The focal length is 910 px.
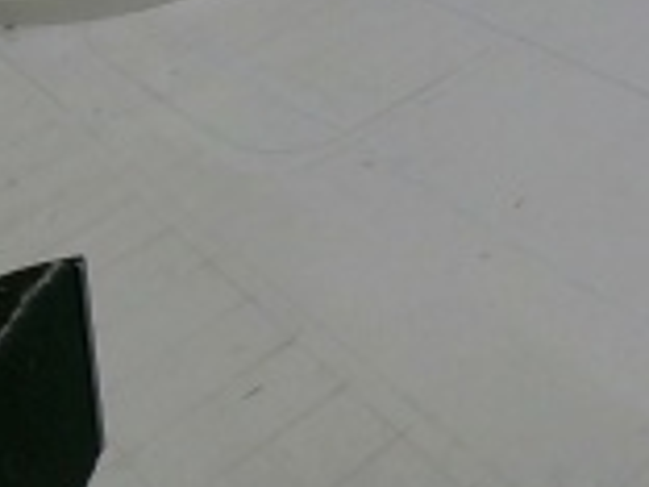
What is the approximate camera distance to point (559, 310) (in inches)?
7.93

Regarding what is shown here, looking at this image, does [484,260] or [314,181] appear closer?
[484,260]

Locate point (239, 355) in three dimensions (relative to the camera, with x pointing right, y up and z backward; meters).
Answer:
(-0.020, -0.026, -0.209)

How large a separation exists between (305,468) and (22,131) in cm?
17.4

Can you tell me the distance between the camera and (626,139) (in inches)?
9.56

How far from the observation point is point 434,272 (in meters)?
0.218

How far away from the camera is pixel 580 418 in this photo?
0.587ft

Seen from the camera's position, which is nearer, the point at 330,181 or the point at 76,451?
the point at 76,451

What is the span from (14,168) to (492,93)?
15.0 cm

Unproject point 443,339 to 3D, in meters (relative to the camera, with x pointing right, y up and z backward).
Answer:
(0.027, -0.021, -0.201)

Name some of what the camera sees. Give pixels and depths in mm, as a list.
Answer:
- bare mat (542,193): 232 mm

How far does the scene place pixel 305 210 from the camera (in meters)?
0.245

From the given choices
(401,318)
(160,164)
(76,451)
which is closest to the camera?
(76,451)

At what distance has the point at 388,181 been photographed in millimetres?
248

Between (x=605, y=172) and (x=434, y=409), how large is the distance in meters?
0.086

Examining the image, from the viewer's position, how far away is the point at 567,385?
0.185m

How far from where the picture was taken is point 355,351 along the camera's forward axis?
0.666 ft

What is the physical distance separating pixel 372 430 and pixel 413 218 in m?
0.067
